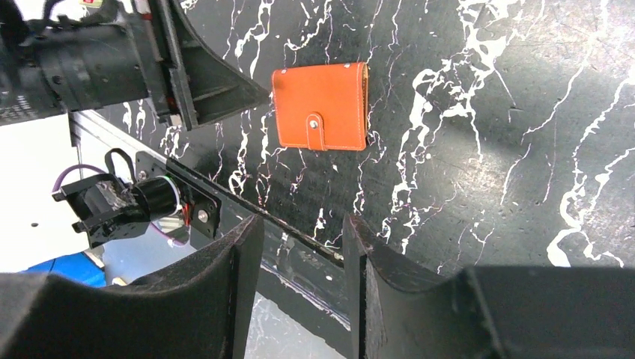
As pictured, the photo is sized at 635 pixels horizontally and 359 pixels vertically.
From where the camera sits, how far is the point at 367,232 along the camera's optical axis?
0.12 meters

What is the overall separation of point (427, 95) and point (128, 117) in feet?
1.58

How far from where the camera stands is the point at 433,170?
0.29 m

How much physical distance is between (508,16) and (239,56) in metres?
0.27

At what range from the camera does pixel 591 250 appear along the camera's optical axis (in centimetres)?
24.5

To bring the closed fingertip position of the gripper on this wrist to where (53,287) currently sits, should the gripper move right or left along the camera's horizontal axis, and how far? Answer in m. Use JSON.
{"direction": "left", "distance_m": 0.021}

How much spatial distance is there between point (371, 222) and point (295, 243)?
11.4 cm

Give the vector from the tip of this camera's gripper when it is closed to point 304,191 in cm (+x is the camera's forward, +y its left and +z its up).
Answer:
(22.8, 0.8, 0.8)

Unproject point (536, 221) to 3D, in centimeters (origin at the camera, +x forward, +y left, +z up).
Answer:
(25.9, -17.6, -3.1)

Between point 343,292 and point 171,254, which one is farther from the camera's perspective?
point 171,254

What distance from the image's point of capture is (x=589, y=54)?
21.7 centimetres

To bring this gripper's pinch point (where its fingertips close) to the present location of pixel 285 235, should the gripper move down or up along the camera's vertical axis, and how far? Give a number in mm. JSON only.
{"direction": "down", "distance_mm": 49}

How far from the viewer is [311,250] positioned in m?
0.40

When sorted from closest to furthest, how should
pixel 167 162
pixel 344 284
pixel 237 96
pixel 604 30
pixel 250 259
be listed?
pixel 250 259 < pixel 604 30 < pixel 237 96 < pixel 344 284 < pixel 167 162

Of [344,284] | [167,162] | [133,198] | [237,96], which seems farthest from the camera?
[167,162]

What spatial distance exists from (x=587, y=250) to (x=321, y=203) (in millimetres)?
238

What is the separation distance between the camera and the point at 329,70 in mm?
305

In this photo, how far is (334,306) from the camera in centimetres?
40.2

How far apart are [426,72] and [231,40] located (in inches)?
9.09

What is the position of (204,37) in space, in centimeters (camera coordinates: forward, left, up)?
(39.8, 14.0, 17.9)

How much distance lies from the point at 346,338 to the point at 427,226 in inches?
7.48

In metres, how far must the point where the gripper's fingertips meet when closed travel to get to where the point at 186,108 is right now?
0.16

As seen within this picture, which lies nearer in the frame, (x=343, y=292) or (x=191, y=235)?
(x=343, y=292)

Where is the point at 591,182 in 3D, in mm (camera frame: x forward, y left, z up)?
(234, -200, 1)

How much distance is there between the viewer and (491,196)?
10.72 inches

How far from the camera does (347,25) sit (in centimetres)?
30.0

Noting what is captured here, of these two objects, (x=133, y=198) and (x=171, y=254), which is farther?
(x=171, y=254)
